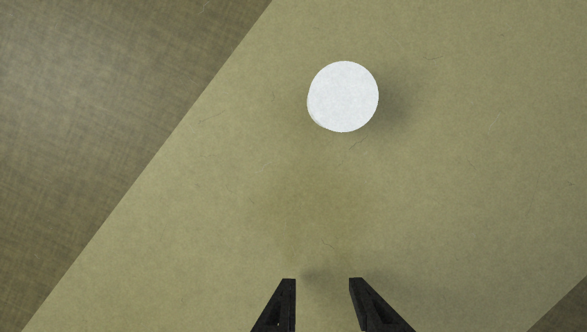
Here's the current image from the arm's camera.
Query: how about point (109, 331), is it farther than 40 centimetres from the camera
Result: Nope.
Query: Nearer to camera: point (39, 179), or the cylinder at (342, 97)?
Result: cylinder at (342, 97)
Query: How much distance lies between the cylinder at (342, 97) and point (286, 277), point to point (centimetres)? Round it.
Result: 11
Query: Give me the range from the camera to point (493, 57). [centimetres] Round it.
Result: 15
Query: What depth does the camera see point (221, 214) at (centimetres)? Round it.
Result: 17
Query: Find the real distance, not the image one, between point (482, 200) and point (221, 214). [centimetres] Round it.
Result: 14
